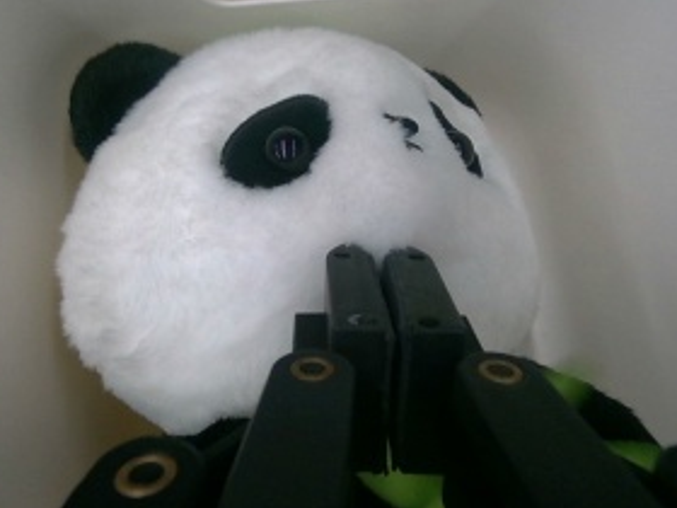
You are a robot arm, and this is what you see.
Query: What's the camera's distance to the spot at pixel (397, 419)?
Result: The distance from the camera to the spot at pixel (397, 419) is 8.1 cm.
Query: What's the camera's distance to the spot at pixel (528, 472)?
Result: The distance from the camera to the spot at pixel (528, 472) is 5.4 cm.
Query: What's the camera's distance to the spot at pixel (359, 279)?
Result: The distance from the camera to the spot at pixel (359, 279) is 9.3 cm.
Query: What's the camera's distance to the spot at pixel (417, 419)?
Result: The distance from the camera to the spot at pixel (417, 419) is 7.9 cm.
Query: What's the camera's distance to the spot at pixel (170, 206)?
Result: The distance from the camera to the spot at pixel (170, 206) is 14.4 cm.
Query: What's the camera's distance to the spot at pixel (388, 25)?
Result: The distance from the camera to the spot at pixel (388, 25) is 18.3 cm.
